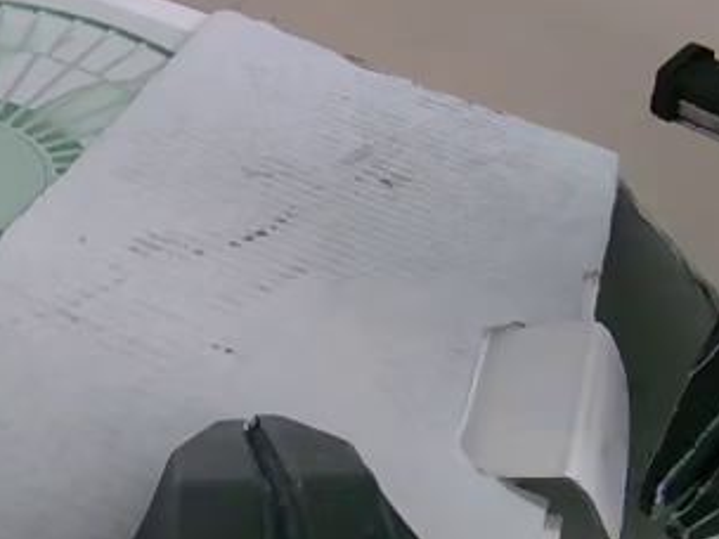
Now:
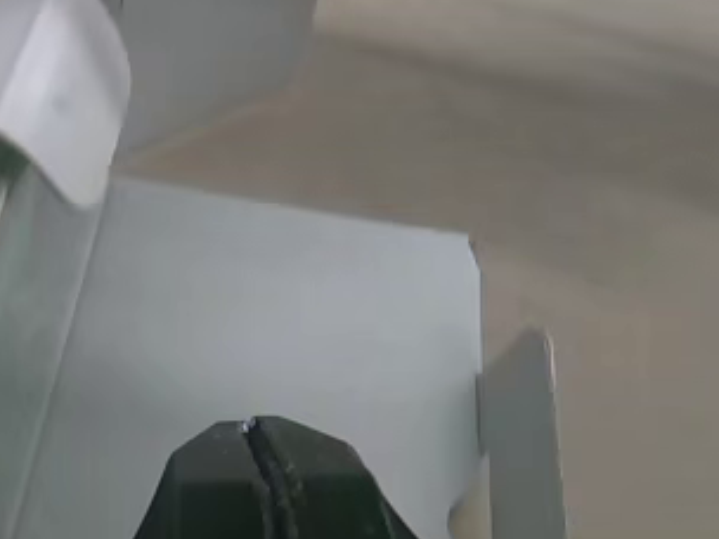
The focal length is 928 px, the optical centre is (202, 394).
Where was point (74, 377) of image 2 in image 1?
out of view
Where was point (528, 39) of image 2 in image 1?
out of view
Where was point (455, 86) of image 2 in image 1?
out of view
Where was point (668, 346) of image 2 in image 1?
out of view
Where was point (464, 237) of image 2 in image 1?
out of view
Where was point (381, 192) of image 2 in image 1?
out of view
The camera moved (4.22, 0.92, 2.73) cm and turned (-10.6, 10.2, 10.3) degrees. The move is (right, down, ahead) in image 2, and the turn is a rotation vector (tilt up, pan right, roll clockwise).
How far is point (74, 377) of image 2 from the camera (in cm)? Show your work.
Same point in image 1: out of view, so can't triangulate
Estimated depth ~ 17.1 cm
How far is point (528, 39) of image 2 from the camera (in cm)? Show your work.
Same point in image 1: out of view, so can't triangulate
Estimated depth ~ 26.6 cm
